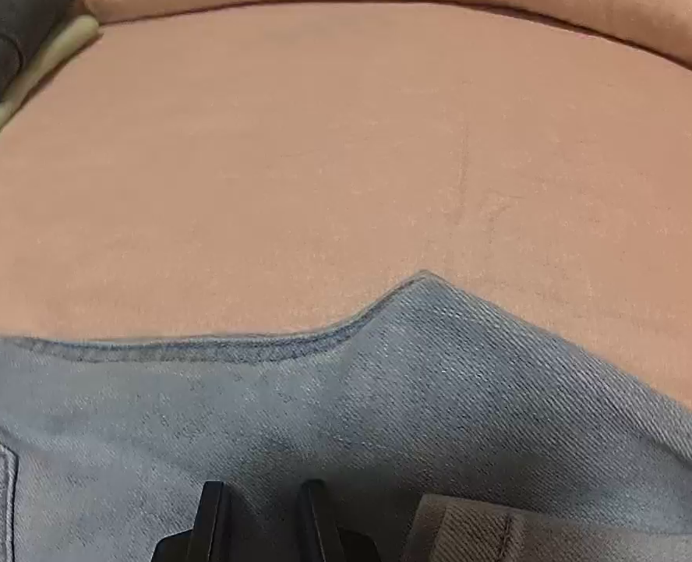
[request] How far is the spot at (661, 282) away from the spot at (308, 482), in metres? No need to be exact.
[reply] 0.14 m or so.
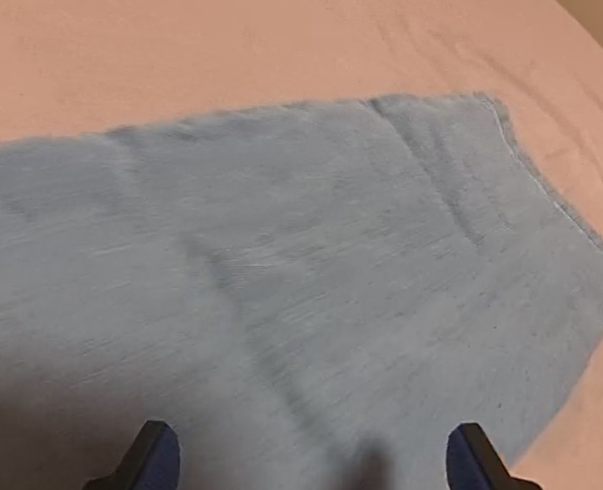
[request] How far is the spot at (585, 12) away from the spot at (147, 2), in metres? No need to be exact.
[reply] 0.95 m or so.
